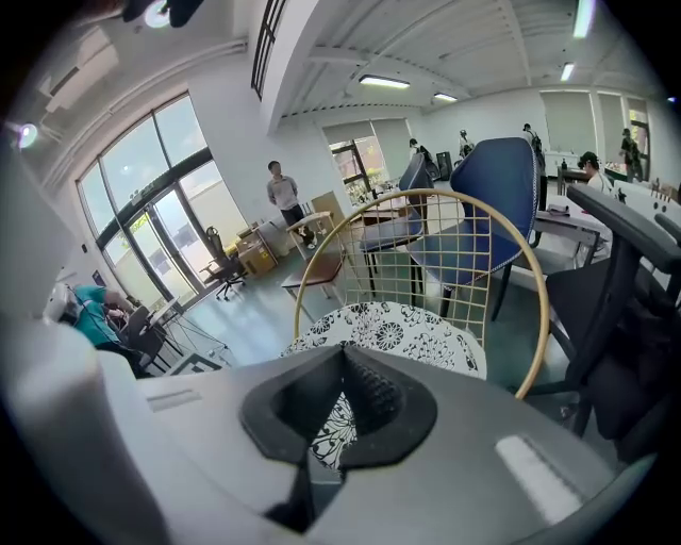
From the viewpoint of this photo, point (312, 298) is 1413 millimeters away.
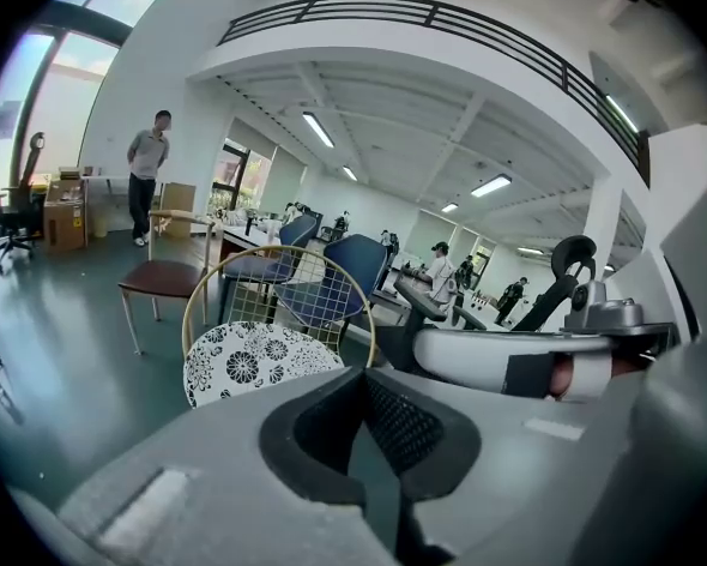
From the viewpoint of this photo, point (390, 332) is 862 millimeters away.
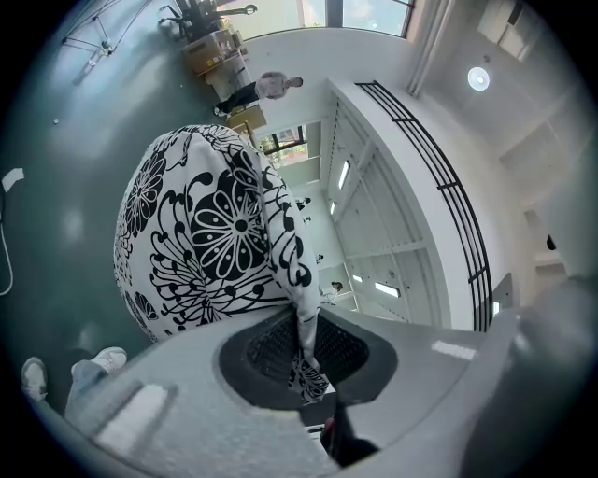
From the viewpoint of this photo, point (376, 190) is 2670 millimeters away.
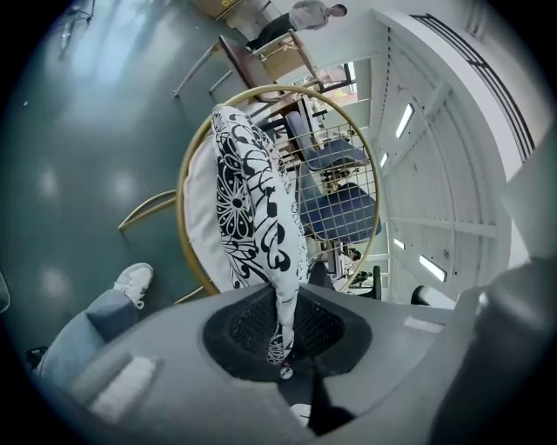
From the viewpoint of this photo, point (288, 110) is 1231 millimeters away.
